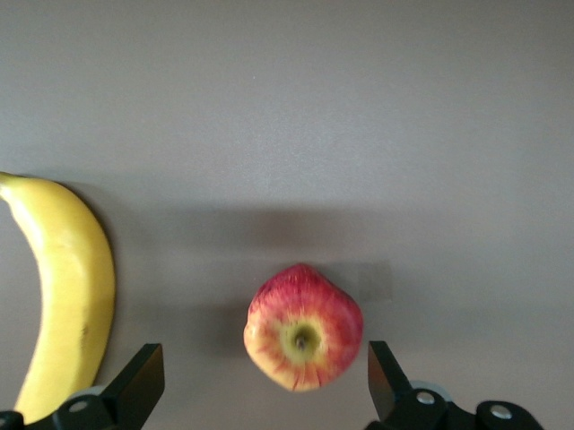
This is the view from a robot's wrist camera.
The axial distance from the jaws to the apple is 3 cm.
In the plane normal to the approach direction, the tool must move to align with the banana by 13 cm to the left and 5 cm up.
Relative to the gripper, the apple is on the right.
In the pointing direction, the distance still to close between the jaws and the banana is 6 cm.
